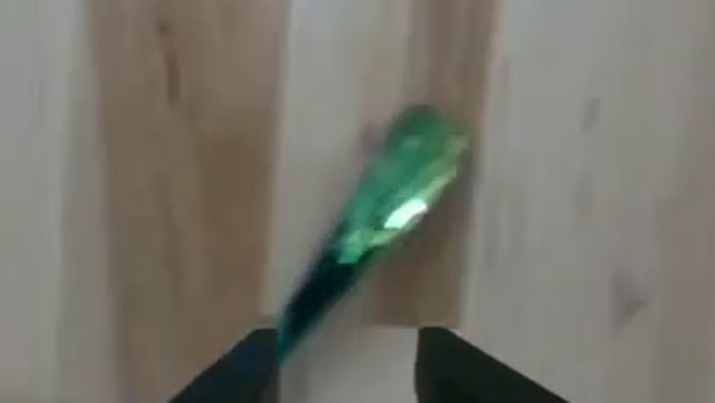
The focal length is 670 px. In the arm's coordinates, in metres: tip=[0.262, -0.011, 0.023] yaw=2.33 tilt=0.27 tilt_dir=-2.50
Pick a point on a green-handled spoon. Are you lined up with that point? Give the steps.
Green-handled spoon: pixel (374, 235)
Where the gripper would land: (338, 320)
Offset right in the image ≈ 0.008 m
Offset up in the image ≈ 0.019 m
Image right, in the arm's axes = (cos(yaw), sin(yaw)) = (cos(2.33), sin(2.33)) = (-0.688, 0.725)
Image up, in the arm's axes = (-sin(yaw), cos(yaw)) = (-0.725, -0.688)
Move = offset right · image right + offset up · image up = 0.008 · (-0.688, 0.725) + 0.019 · (-0.725, -0.688) = (-0.019, -0.007) m
New position = tip + move = (0.262, -0.011) + (-0.019, -0.007) = (0.243, -0.018) m
Distance to move = √((-0.019)² + (-0.007)²) = 0.02025 m
Lined up (within 0.02 m)? 0.02025 ≥ 0.02, so no
